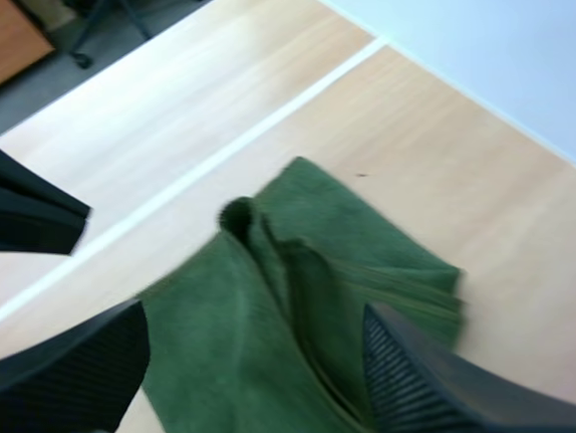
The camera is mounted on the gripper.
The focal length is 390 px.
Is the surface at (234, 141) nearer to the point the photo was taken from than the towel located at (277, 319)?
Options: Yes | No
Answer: No
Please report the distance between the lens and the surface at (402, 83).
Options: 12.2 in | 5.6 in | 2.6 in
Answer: 12.2 in
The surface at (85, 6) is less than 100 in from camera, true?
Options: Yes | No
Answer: Yes
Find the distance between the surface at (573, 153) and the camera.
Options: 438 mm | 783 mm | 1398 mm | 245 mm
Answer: 245 mm
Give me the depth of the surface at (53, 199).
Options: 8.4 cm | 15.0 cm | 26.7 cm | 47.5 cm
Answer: 15.0 cm
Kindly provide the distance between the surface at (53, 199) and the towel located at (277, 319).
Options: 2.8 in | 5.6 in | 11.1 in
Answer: 5.6 in
